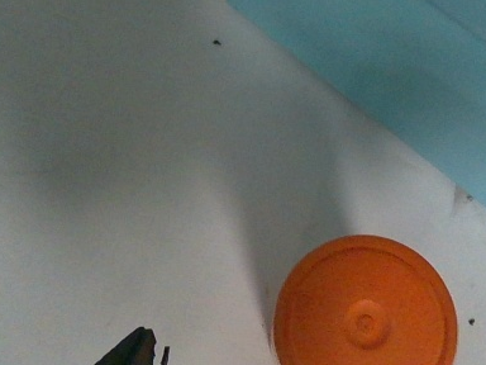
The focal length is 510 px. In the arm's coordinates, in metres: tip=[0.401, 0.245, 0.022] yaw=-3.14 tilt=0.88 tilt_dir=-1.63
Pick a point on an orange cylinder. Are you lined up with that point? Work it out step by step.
Orange cylinder: pixel (366, 326)
Going straight down, the gripper lands at: (323, 343)
Error right in the picture ≈ 0.011 m
Error up in the picture ≈ 0.004 m
Picture right, in the arm's axes = (cos(yaw), sin(yaw)) = (cos(-3.14), sin(-3.14)) = (-1.000, -0.002)
Picture up, in the arm's axes = (-sin(yaw), cos(yaw)) = (0.002, -1.000)
Move = error right × picture right + error up × picture up = 0.011 × (-1.000, -0.002) + 0.004 × (0.002, -1.000) = (-0.011, -0.004) m
Target = tip + move = (0.401, 0.245) + (-0.011, -0.004) = (0.390, 0.241) m
Length of the move = √((-0.011)² + (-0.004)²) = 0.012 m
Lined up (within 0.02 m)? 0.012 < 0.02, so yes
